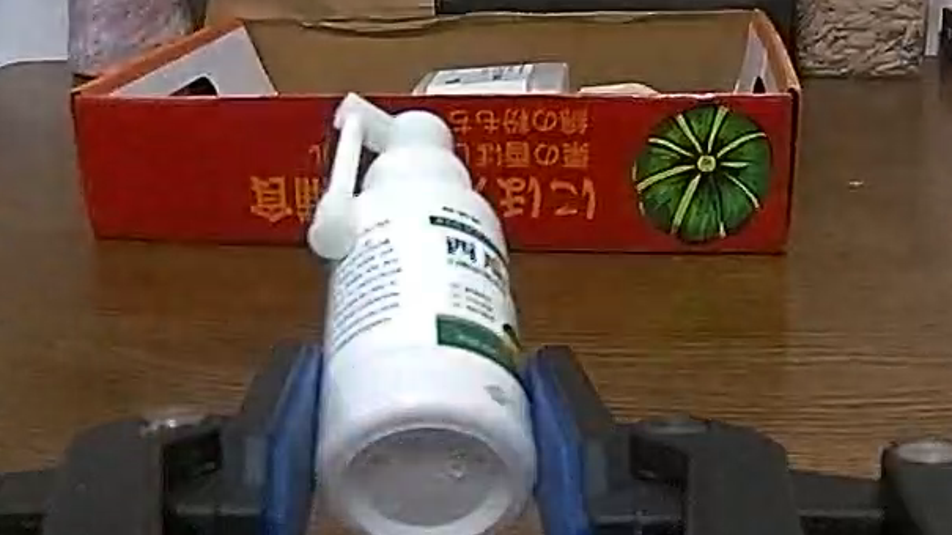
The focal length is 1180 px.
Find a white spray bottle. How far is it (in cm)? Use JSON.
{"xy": [425, 439], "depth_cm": 12.3}
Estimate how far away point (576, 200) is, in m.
0.498
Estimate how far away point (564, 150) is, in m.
0.494
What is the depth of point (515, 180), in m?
0.501
